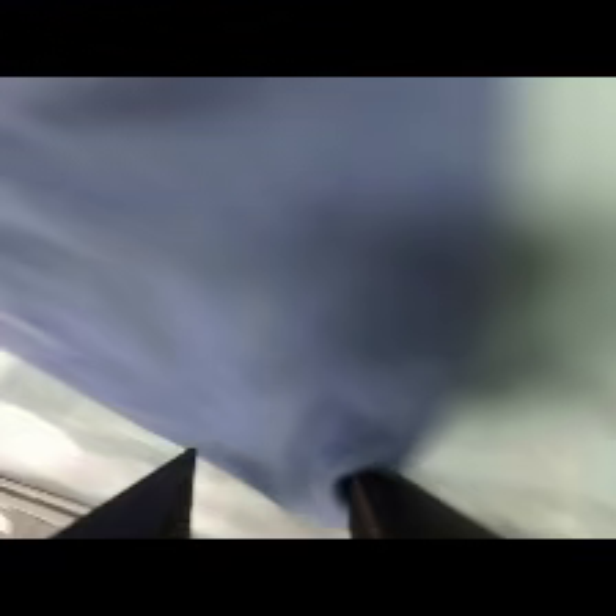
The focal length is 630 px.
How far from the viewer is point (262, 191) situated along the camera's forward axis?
118 millimetres

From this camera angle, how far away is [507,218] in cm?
10.4

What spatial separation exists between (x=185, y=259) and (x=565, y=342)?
0.081 metres

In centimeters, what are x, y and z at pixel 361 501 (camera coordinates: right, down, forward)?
(2.6, 4.4, 17.3)

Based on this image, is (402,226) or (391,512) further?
(391,512)

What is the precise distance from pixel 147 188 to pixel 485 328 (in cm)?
7.4

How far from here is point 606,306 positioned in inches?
4.57

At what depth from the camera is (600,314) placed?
11.8 cm

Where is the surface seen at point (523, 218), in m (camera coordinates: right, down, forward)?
(0.042, -0.020, 0.103)

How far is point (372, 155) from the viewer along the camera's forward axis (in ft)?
0.339

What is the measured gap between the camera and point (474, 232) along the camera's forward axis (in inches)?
4.24

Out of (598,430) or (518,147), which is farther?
(598,430)

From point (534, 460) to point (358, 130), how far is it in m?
0.099

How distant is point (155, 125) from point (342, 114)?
3.6 centimetres

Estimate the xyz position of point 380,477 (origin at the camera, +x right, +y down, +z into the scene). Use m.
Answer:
(0.030, 0.036, 0.168)

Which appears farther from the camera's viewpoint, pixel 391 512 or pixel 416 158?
pixel 391 512

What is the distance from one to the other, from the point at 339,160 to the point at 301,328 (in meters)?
0.047

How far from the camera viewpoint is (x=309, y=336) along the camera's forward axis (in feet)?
0.478

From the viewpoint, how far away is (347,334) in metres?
0.139

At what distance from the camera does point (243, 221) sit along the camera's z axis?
0.414ft

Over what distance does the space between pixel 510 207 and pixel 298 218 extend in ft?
0.124
